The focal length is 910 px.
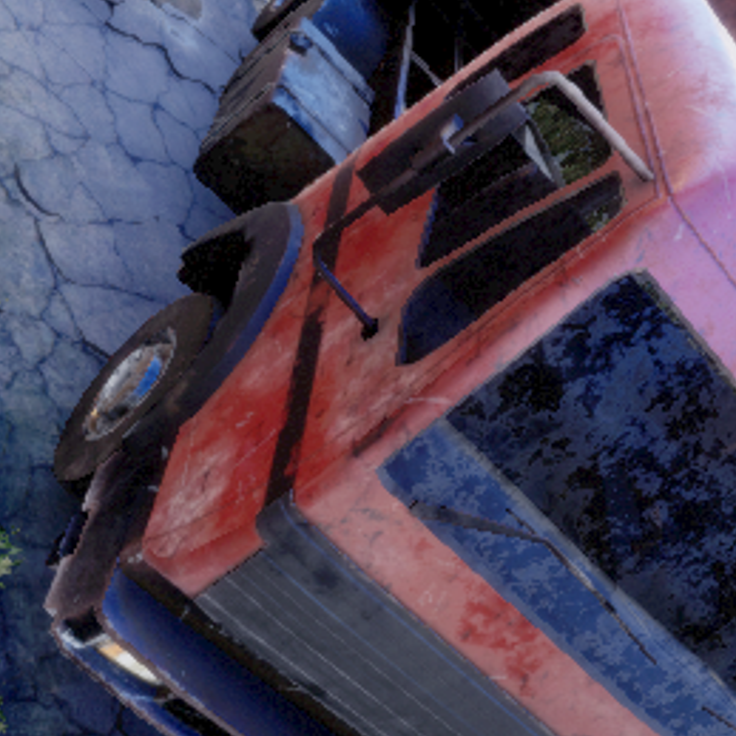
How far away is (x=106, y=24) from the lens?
7.30 meters

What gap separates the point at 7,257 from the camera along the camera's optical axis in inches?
208

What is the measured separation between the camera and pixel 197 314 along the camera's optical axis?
15.3 feet

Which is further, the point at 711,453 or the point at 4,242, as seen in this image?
the point at 4,242

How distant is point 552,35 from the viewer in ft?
13.1

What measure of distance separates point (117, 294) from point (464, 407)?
312 centimetres

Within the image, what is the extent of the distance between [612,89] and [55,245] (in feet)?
12.6

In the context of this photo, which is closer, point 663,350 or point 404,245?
point 404,245

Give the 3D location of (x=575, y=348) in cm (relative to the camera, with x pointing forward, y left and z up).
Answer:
(491, -103, 11)

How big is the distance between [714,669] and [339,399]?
7.69 ft

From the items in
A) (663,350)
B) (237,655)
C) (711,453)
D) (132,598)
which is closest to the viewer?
(132,598)

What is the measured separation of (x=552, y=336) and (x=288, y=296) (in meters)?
1.58

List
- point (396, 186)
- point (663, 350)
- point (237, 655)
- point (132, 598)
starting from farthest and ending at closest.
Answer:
point (663, 350) > point (237, 655) > point (132, 598) > point (396, 186)

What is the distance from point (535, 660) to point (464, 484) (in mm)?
704

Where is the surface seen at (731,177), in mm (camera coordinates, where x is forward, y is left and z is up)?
(2511, -920, 499)

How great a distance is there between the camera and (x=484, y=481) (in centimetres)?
291

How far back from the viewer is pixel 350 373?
298 centimetres

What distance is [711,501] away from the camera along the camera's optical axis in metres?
4.68

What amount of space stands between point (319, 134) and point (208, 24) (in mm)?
3516

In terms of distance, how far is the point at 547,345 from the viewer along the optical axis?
181 inches

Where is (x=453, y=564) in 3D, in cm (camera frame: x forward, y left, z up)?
(288, -24, -60)

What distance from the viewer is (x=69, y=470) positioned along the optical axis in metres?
4.49

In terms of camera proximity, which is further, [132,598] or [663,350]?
[663,350]
